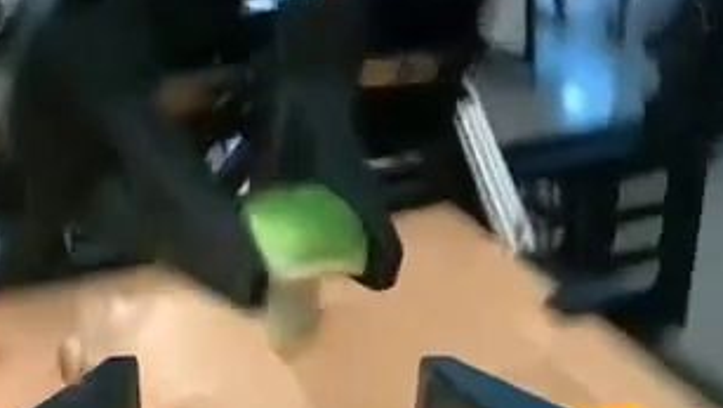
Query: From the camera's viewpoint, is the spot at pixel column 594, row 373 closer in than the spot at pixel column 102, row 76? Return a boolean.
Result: false
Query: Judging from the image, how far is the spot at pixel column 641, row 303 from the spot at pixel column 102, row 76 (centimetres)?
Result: Just about 41.3 cm.
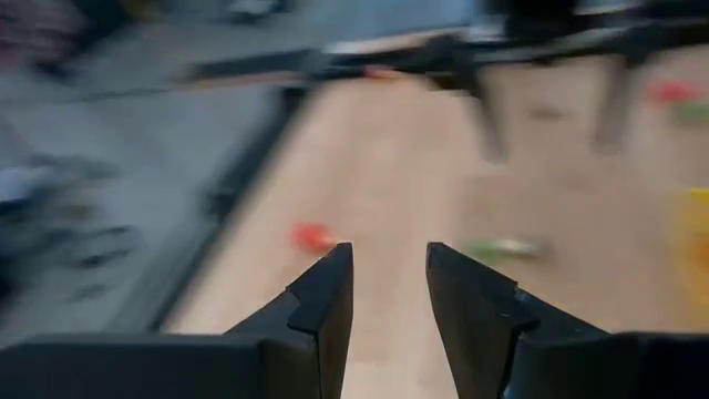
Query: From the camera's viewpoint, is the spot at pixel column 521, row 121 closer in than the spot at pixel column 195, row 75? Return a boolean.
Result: true
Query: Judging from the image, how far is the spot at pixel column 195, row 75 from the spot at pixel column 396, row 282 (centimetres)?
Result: Just about 386.0 cm.
